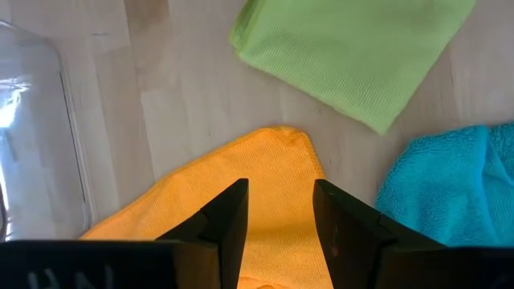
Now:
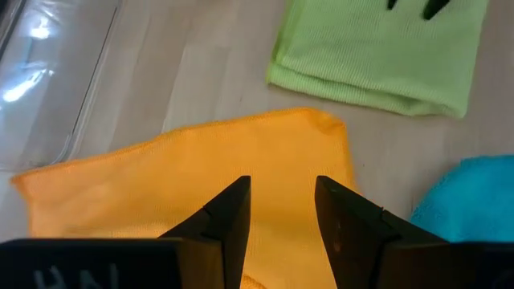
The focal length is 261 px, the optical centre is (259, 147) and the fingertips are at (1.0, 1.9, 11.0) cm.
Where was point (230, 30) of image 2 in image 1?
[174, 63]
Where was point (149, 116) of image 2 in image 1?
[139, 169]
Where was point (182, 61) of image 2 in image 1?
[144, 109]
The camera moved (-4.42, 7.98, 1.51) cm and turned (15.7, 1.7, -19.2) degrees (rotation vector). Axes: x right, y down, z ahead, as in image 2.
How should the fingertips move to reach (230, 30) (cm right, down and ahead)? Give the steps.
In image 1: (174, 63)
Lens distortion: small
Corrected for the turn = (174, 63) rotated by (-15.7, -1.7, 19.2) degrees = (190, 113)
Shift in y = 113 − 30 = 83 px
Pixels from centre = 113 − 147 = -34 px
Depth = (focal length × move down − pixels from centre × move ahead) / shift = (261 × 7.98 − (-34) × 1.51) / 83 = (2082.78 − (-51.34)) / 83 = 2134.12 / 83 = 25.7 cm
Right of the camera = (x − centre x) × depth / focal length = (230 − 259) × 25.7 / 261 = -2.9 cm
Down from the camera = (y − centre y) × depth / focal length = (30 − 147) × 25.7 / 261 = -11.5 cm
Offset = (right, down, depth) − fingertips = (-2.9, -11.5, 25.7) − (1.0, 1.9, 11.0) = (-3.9, -13.4, 14.7) cm
Would closing now pinch that exact spot? no
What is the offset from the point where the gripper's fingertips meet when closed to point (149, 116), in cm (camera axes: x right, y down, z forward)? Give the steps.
In image 1: (139, 169)
Lens distortion: small
Corrected for the turn = (139, 169) rotated by (-15.7, -1.7, 19.2) degrees = (112, 198)
Shift in y = 198 − 116 = 82 px
Pixels from centre = 198 − 147 = 51 px
Depth = (focal length × move down − pixels from centre × move ahead) / shift = (261 × 7.98 − 51 × 1.51) / 82 = (2082.78 − 77.01) / 82 = 2005.77 / 82 = 24.5 cm
Right of the camera = (x − centre x) × depth / focal length = (149 − 259) × 24.5 / 261 = -10.3 cm
Down from the camera = (y − centre y) × depth / focal length = (116 − 147) × 24.5 / 261 = -2.9 cm
Offset = (right, down, depth) − fingertips = (-10.3, -2.9, 24.5) − (1.0, 1.9, 11.0) = (-11.3, -4.8, 13.5) cm
Would closing now pinch that exact spot? no
